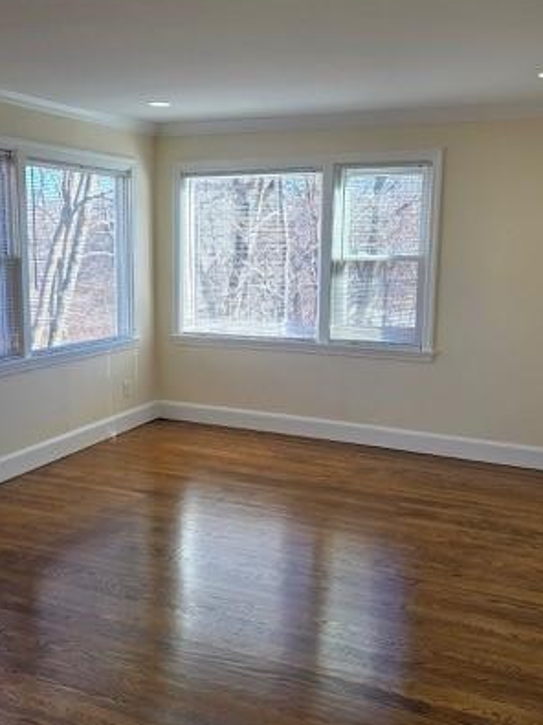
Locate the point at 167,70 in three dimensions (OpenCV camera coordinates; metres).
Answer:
(-0.54, -1.52, 3.86)

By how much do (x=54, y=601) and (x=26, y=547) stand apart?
0.63 meters

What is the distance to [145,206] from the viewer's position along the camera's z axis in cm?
600

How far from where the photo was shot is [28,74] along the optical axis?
12.9 feet

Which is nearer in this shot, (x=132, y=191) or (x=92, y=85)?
(x=92, y=85)

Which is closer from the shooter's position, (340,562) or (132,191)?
(340,562)

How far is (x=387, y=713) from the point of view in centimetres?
252

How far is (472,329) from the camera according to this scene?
17.3 feet

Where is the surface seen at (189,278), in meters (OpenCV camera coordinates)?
(-0.68, -0.70, 6.18)

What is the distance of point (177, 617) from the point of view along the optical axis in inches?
122

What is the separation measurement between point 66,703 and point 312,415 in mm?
3620

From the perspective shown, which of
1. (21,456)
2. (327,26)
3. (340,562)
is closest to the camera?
(327,26)

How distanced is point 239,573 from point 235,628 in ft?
1.66

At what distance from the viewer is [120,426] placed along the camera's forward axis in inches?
232

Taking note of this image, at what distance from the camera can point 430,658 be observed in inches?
113

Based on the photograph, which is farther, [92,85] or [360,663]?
[92,85]

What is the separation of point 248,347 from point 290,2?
11.5 ft

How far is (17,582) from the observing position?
336 cm

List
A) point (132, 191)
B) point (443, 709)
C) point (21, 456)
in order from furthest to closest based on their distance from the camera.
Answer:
point (132, 191) → point (21, 456) → point (443, 709)

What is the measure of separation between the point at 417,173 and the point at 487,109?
1.97 feet

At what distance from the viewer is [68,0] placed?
2676 mm

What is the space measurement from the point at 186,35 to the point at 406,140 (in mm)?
2465

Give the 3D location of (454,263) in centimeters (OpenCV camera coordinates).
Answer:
(125, -69, 526)
